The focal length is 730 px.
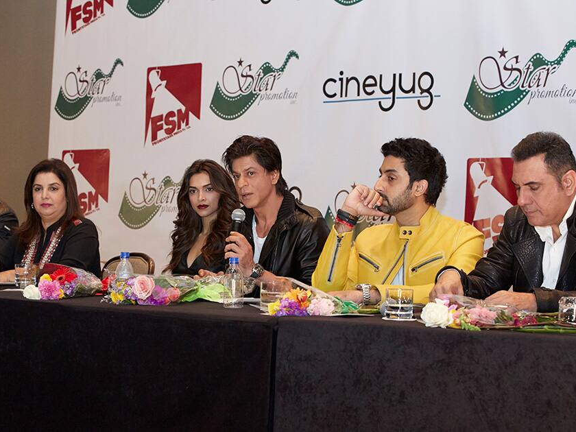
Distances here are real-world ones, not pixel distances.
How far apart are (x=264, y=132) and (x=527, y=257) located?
194 cm

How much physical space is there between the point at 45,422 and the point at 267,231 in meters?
1.45

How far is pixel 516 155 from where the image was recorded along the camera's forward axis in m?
2.42

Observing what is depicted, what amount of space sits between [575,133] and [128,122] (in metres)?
2.65

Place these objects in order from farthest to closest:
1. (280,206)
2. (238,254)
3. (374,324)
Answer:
(280,206) → (238,254) → (374,324)

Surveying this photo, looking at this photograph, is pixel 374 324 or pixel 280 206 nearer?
pixel 374 324

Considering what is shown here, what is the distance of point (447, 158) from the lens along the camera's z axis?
3563mm

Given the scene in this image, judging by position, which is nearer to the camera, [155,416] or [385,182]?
[155,416]

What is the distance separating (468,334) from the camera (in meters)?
1.52

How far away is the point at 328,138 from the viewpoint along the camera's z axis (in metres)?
3.87

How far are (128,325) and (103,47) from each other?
3.23 meters

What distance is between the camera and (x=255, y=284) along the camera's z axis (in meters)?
2.65

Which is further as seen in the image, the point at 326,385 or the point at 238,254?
the point at 238,254

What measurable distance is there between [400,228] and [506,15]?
128cm

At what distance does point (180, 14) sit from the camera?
445 cm

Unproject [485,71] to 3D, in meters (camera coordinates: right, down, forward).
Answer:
(0.95, -0.69, 3.51)

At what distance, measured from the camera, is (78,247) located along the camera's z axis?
3.31 metres

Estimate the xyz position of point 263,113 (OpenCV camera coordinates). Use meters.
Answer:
(-0.14, -0.58, 4.09)

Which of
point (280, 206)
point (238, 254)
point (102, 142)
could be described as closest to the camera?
point (238, 254)

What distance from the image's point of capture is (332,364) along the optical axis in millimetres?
1641

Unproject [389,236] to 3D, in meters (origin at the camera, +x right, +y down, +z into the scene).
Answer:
(0.41, 0.08, 2.94)

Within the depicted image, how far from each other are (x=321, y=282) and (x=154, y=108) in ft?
6.96

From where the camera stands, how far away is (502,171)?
3.44m
